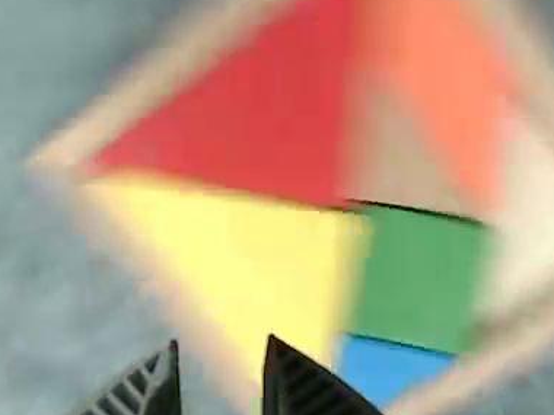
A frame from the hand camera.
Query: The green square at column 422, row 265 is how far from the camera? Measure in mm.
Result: 163 mm
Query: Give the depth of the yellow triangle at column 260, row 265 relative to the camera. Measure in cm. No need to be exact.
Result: 16 cm
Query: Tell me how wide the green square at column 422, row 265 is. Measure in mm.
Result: 29 mm
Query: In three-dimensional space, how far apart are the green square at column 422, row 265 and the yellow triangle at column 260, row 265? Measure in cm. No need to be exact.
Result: 4 cm
